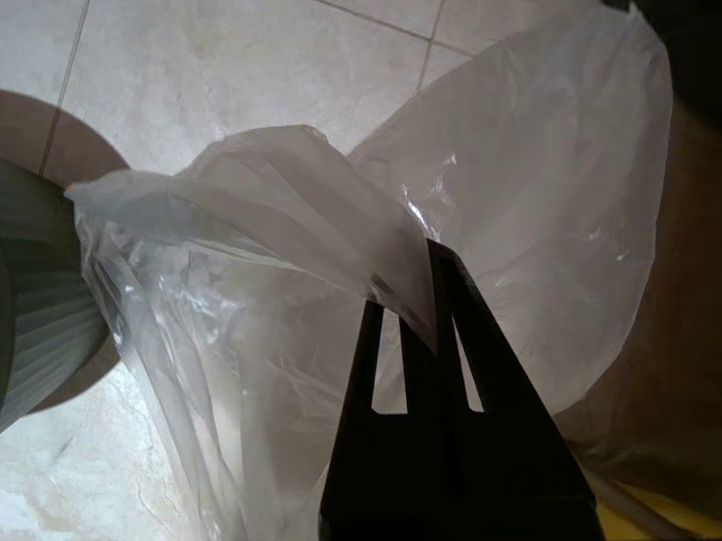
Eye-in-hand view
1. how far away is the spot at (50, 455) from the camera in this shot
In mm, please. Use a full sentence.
Relative to the camera, the spot at (50, 455) sits at a depth of 458 mm.
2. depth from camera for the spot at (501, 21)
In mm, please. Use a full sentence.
The image puts the spot at (501, 21) at a depth of 485 mm.
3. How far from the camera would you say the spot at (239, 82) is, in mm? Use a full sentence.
The camera depth at the spot at (239, 82) is 451 mm.
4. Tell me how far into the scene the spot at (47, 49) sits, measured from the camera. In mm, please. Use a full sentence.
The spot at (47, 49) appears at a camera distance of 429 mm.
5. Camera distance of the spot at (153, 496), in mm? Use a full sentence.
The distance between the lens and the spot at (153, 496) is 472 mm.
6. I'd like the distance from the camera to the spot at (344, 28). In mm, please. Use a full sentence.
The depth of the spot at (344, 28) is 464 mm.
